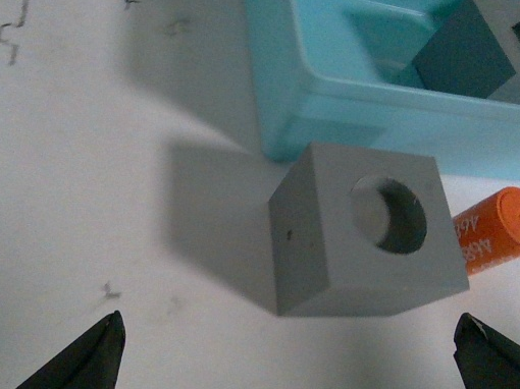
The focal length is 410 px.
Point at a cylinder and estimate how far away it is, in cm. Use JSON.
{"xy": [501, 229], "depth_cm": 26.4}
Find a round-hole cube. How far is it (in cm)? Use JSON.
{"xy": [363, 230], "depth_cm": 23.0}
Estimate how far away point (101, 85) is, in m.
0.317
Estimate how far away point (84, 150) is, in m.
0.290
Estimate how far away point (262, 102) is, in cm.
32.9
